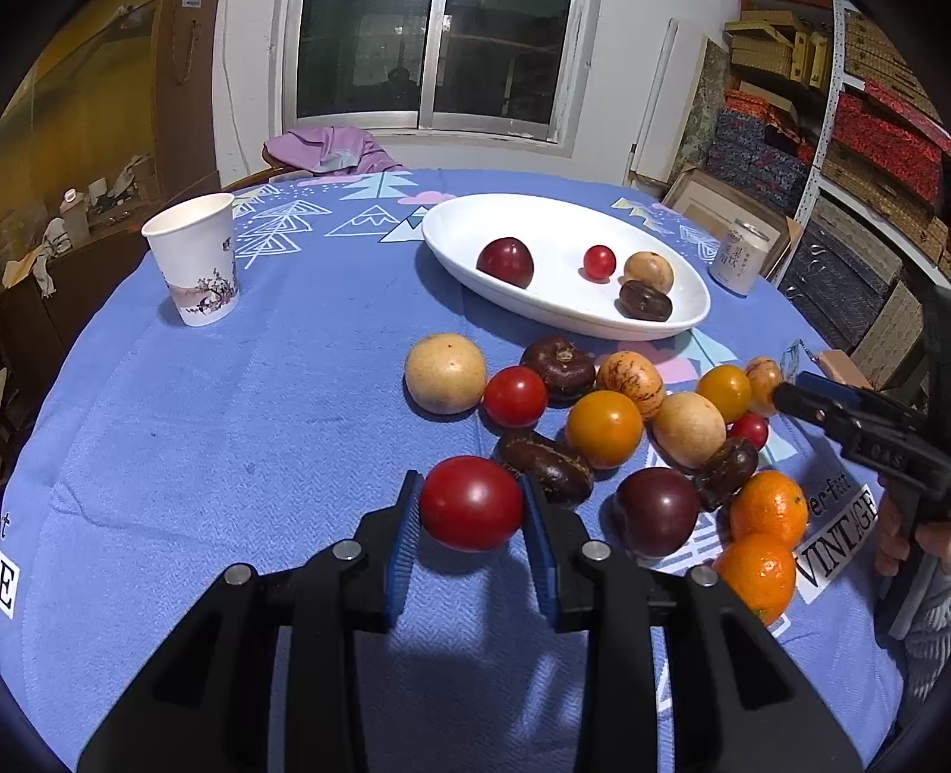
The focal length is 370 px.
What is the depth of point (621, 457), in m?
0.153
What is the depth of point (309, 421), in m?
0.171
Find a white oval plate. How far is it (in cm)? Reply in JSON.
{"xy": [464, 229], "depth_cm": 31.6}
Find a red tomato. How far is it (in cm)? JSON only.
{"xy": [471, 503], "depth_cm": 10.2}
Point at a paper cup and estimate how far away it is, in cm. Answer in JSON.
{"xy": [194, 259], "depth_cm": 17.7}
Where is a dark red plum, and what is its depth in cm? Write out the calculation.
Location: (506, 262)
Edges: (483, 248), (534, 270)
Span in the image = sqrt((534 - 483)^2 + (270 - 248)^2) = 56 px
Physical span ≈ 3.7 cm
Distance from the camera = focal length * physical span / span in the image = 370 * 3.7 / 56 = 24.4 cm
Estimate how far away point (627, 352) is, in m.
0.184
